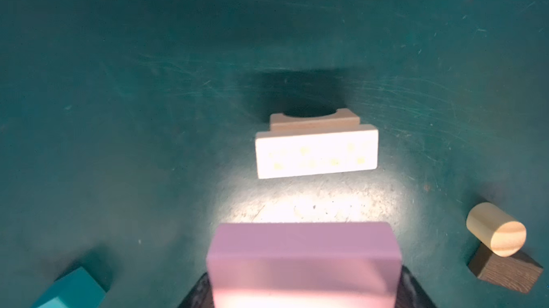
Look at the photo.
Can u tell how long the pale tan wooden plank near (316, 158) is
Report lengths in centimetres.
7.2 cm
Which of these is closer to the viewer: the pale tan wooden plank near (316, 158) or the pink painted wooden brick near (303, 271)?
the pink painted wooden brick
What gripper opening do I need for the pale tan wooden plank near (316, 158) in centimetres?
2.6 cm
